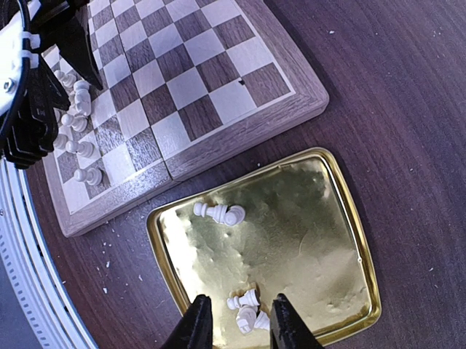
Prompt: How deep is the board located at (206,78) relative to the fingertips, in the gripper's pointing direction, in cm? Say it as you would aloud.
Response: Fifteen centimetres

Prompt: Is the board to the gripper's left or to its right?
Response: Left

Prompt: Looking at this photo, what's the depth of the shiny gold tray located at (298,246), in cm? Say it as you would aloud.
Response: Twenty centimetres

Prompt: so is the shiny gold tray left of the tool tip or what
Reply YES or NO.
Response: NO

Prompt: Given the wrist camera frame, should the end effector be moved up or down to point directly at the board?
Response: Up

